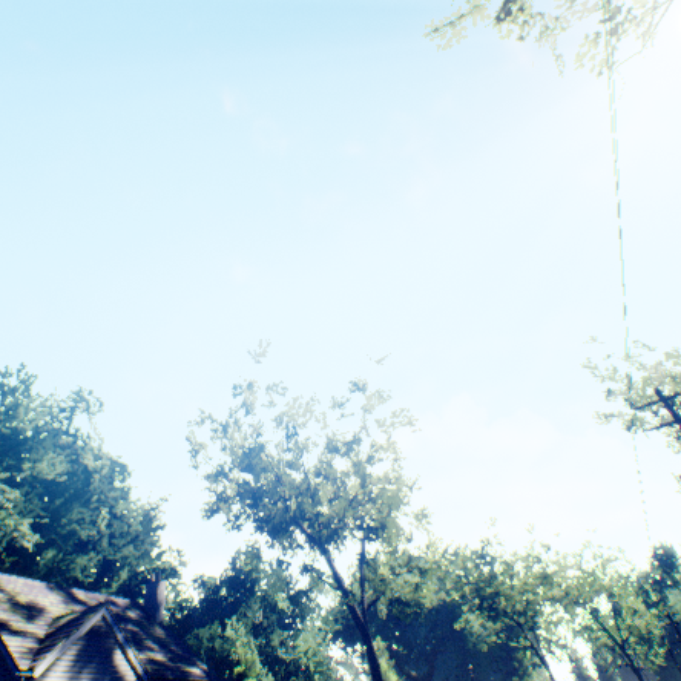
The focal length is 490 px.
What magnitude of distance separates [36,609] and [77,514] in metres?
32.9

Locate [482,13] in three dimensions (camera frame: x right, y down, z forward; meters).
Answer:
(3.39, -8.03, 11.68)

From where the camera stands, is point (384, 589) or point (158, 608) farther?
point (384, 589)

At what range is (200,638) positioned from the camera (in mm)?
71732

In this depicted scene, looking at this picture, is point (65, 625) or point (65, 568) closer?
point (65, 625)

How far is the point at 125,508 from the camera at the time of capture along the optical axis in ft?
186

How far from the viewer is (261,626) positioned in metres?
75.8

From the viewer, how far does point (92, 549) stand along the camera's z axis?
54911 millimetres

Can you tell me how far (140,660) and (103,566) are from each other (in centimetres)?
4169

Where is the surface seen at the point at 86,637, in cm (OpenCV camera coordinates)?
(-1012, 1154, 1951)

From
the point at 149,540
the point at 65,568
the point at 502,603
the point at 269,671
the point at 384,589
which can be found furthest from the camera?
the point at 269,671

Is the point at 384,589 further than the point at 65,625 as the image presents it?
Yes

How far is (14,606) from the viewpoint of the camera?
2000 cm

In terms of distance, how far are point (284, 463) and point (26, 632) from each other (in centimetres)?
1672

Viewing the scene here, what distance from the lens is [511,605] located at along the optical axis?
219 feet

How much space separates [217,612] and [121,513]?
2867 cm

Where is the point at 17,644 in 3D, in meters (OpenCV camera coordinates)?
(-11.80, 10.91, 17.69)

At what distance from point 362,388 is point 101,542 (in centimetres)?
4104

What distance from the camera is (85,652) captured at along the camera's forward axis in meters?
19.2

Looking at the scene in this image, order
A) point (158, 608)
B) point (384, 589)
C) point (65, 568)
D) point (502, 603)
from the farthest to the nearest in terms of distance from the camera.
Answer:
1. point (502, 603)
2. point (65, 568)
3. point (384, 589)
4. point (158, 608)

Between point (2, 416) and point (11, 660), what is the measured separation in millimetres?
34083

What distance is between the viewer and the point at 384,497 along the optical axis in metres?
25.8

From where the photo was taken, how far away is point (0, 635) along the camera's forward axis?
1768 centimetres
